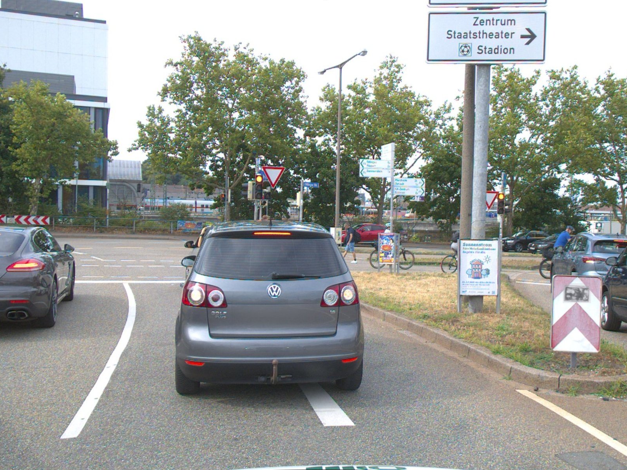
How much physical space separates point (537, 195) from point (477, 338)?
4790 cm

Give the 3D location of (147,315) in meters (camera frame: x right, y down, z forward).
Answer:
(-2.76, 1.27, 10.54)

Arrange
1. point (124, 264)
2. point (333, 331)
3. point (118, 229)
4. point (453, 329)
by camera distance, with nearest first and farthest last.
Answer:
1. point (333, 331)
2. point (453, 329)
3. point (124, 264)
4. point (118, 229)

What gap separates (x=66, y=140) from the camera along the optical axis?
43.3m

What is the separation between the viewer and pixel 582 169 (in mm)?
48269

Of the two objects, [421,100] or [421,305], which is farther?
[421,100]

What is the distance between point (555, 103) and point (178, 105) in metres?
30.7

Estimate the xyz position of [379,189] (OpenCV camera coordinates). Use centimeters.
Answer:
(509, -333, 4870)

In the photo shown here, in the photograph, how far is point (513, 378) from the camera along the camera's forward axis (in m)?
6.53

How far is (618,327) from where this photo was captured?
10.2 m

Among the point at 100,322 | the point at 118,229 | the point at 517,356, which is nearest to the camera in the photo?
the point at 517,356

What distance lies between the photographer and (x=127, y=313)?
35.1 ft

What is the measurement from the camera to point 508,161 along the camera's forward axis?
162 feet

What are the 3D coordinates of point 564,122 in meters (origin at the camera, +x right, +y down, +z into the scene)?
(19.78, -8.46, 49.46)

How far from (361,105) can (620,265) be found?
37.7 metres

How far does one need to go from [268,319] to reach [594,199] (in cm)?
5737

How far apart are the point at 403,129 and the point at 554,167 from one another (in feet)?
47.5

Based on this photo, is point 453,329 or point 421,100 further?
point 421,100

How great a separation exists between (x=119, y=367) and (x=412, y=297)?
672cm

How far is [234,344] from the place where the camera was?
5274 mm

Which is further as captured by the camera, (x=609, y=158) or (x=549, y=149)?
(x=609, y=158)

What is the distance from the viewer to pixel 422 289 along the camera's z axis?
45.6 ft

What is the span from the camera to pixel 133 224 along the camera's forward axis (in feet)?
142
